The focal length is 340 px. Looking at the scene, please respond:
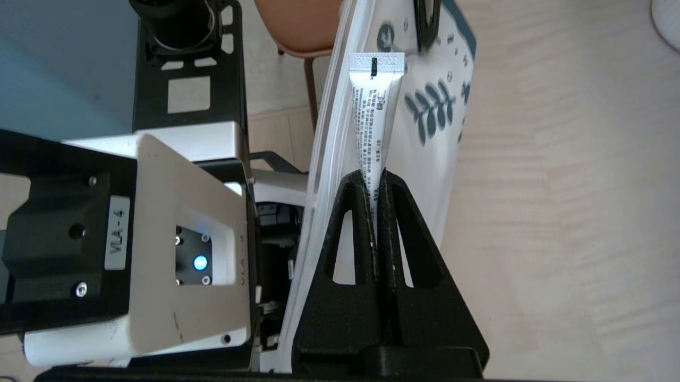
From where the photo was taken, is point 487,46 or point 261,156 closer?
point 487,46

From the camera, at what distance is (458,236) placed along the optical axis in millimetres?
255

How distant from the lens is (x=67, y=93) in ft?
2.673

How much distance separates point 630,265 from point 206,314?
330mm

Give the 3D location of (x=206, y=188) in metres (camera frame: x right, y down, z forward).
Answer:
(-0.126, -0.002, 0.319)

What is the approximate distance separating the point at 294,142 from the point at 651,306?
1.005 meters

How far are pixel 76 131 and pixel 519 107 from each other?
3.701 ft

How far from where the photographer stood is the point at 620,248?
245 mm

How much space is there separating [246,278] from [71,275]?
0.841ft

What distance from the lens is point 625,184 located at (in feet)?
0.840

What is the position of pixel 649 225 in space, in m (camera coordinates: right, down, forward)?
(0.227, 0.026, 0.247)

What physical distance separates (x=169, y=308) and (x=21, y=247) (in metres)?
0.089

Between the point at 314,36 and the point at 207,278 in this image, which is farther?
the point at 314,36

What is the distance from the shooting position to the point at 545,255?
0.811 ft

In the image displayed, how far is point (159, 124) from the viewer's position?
1.550ft

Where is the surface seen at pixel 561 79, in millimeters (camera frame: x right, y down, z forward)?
(184, -93, 282)

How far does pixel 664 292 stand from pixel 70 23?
3.788ft

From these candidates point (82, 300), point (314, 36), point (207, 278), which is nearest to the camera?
point (82, 300)

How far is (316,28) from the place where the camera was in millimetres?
661

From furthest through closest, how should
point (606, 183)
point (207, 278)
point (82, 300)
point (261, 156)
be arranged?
point (261, 156) > point (207, 278) > point (606, 183) > point (82, 300)

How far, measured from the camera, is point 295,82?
3.926ft

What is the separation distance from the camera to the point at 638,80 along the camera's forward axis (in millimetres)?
277

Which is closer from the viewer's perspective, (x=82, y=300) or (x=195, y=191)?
(x=82, y=300)
